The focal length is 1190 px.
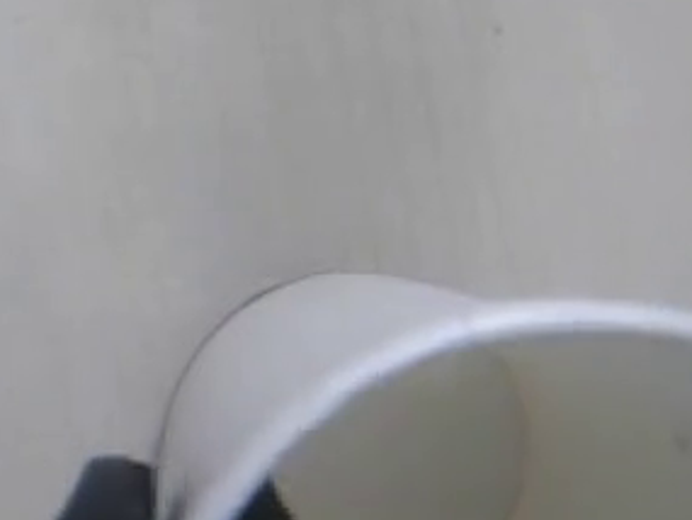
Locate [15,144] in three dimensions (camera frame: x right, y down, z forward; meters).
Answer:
(-0.048, -0.017, 0.171)

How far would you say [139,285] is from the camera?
0.575ft

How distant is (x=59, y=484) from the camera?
170 millimetres

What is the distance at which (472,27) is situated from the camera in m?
0.195

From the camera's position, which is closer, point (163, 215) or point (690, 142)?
point (163, 215)

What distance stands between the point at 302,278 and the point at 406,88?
35 millimetres

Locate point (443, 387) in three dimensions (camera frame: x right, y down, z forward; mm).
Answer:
(14, 19, 184)

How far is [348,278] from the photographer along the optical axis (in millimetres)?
185

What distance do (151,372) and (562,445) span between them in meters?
0.060

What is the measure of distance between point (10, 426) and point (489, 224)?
80 mm

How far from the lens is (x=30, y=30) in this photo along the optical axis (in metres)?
0.173

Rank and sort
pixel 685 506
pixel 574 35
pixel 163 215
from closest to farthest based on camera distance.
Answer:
pixel 685 506
pixel 163 215
pixel 574 35

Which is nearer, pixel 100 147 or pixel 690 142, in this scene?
pixel 100 147

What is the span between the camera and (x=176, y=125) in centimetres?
17.9

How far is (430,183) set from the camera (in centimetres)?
19.1

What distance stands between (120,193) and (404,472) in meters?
0.060

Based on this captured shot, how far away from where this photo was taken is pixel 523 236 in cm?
19.5

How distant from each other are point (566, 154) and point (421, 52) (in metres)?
0.029

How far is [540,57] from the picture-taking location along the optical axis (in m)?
0.199

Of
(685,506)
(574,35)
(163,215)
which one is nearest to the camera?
(685,506)

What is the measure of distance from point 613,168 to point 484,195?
0.074ft

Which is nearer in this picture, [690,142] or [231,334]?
[231,334]

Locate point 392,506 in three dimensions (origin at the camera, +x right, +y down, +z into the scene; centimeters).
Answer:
(0.7, 3.7, 18.3)
